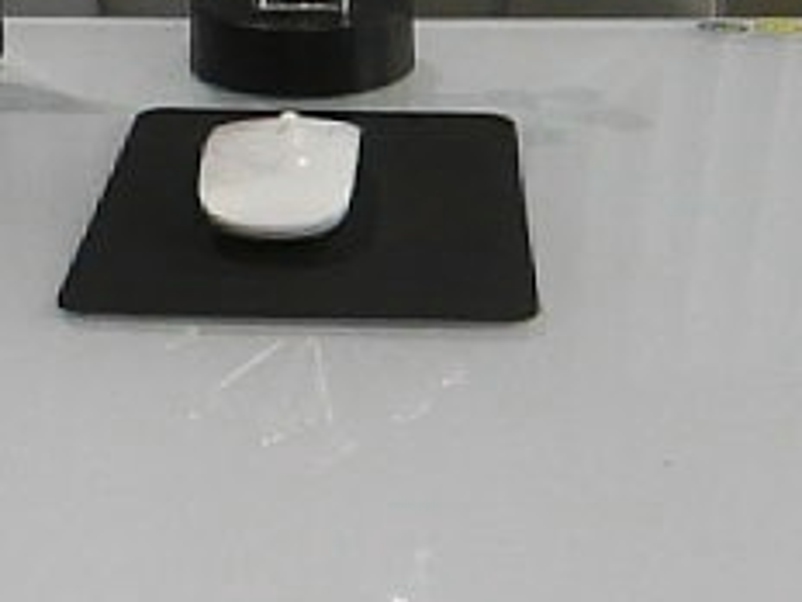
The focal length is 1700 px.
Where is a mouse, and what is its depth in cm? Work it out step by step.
Location: (274, 171)
Opposite edges: (203, 165), (350, 186)
Apparent size = sqrt((350 - 203)^2 + (186 - 165)^2) = 148 px
Actual size: about 5.6 cm
Depth = focal length * actual size / apparent size = 1700 * 5.6 / 148 = 64.3 cm
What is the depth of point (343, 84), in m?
0.770
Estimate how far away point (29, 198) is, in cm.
66.0
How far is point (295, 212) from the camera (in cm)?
60.4
